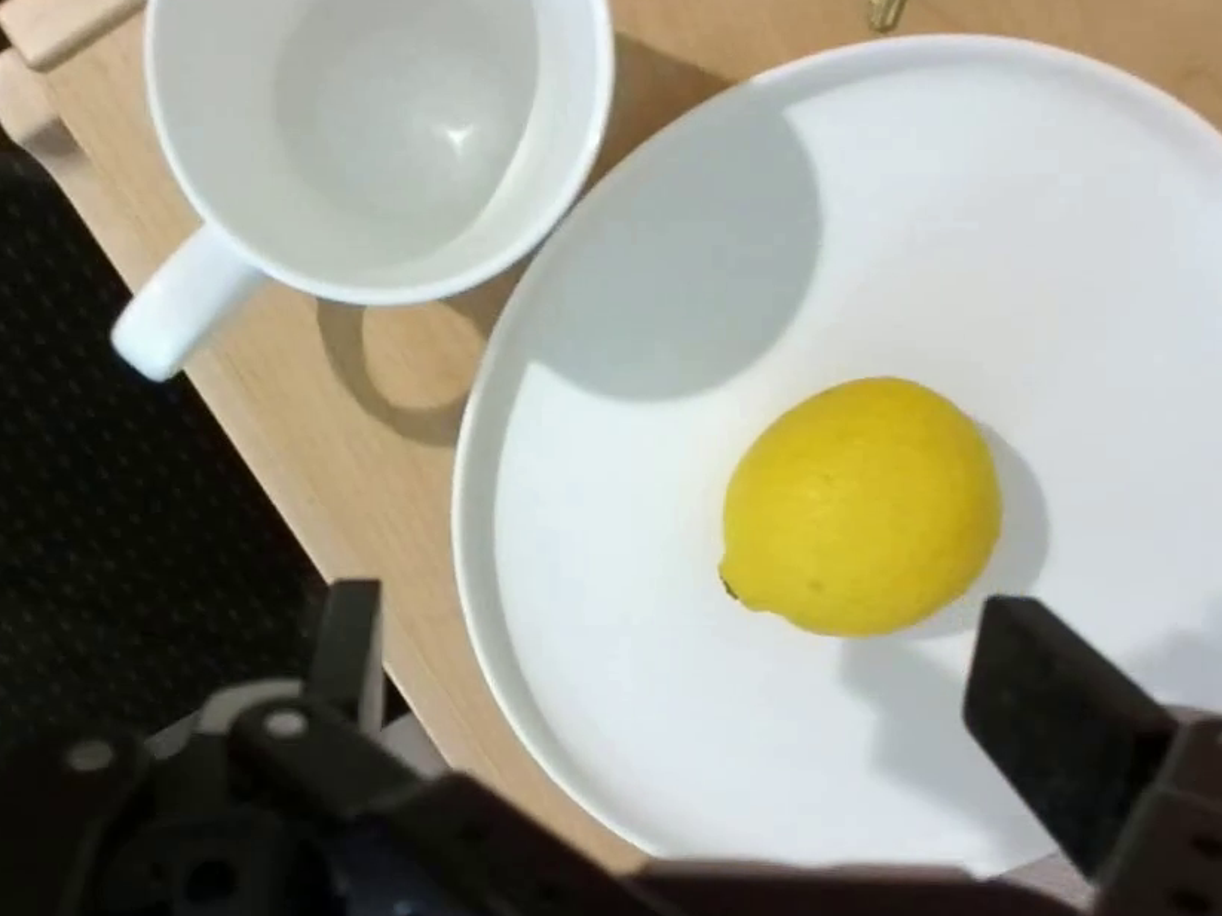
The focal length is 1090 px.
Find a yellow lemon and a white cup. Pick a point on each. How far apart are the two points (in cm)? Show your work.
Yellow lemon: at (858, 511), depth ≈ 27.9 cm
White cup: at (385, 155), depth ≈ 30.3 cm
Offset across the image ≈ 15.8 cm
Depth offset = 30.3 - 27.9 = 2.4 cm
Total distance = sqrt(offset across the image^2 + depth offset^2) = sqrt(15.8^2 + 2.4^2) = 16.0 cm
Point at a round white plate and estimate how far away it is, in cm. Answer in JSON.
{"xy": [1142, 331], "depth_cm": 32.2}
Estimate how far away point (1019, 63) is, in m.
0.293
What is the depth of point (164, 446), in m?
1.064
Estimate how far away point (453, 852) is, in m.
0.088
